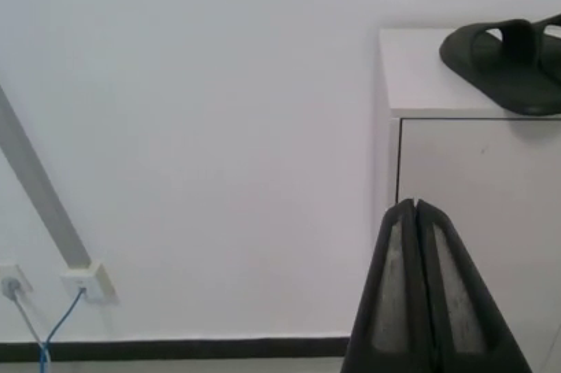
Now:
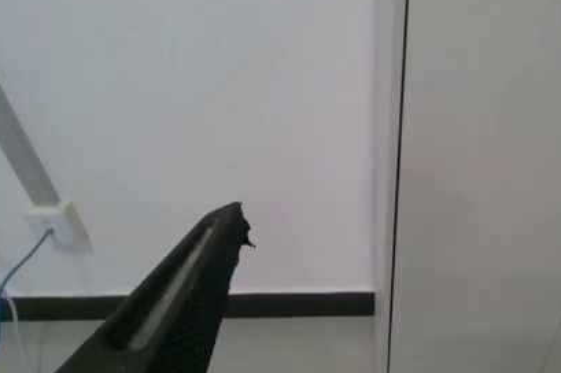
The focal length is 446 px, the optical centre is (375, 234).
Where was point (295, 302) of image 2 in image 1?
[299, 344]
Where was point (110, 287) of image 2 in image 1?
[132, 333]
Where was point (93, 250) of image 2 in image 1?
[119, 303]
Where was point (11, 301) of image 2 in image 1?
[44, 345]
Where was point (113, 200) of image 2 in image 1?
[138, 263]
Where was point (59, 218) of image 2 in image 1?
[91, 279]
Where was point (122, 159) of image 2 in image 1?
[148, 231]
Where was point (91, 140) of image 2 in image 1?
[121, 216]
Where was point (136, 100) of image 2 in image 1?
[162, 185]
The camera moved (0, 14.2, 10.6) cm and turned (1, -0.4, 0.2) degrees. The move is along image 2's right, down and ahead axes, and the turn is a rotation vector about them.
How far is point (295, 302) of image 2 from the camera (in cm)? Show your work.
Match in image 1: (299, 344)
Lens distortion: small
With the camera's turn undone = (299, 344) rotated by (-1, 0.4, -0.2) degrees = (302, 352)
Shift in y = 352 - 302 = 50 px
Pixels from centre = 352 - 234 = 118 px
Depth = (focal length * move down - pixels from centre * move ahead) / shift = (446 * 14.2 - 118 * 10.6) / 50 = (6333.2 - 1250.8) / 50 = 5082.4 / 50 = 101.6 cm
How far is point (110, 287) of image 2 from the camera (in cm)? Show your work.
Match in image 1: (132, 333)
Lens distortion: small
With the camera's turn undone = (132, 333) rotated by (-1, 0.4, -0.2) degrees = (135, 342)
Shift in y = 342 - 287 = 55 px
Pixels from centre = 342 - 234 = 108 px
Depth = (focal length * move down - pixels from centre * move ahead) / shift = (446 * 14.2 - 108 * 10.6) / 55 = (6333.2 - 1144.8) / 55 = 5188.4 / 55 = 94.3 cm
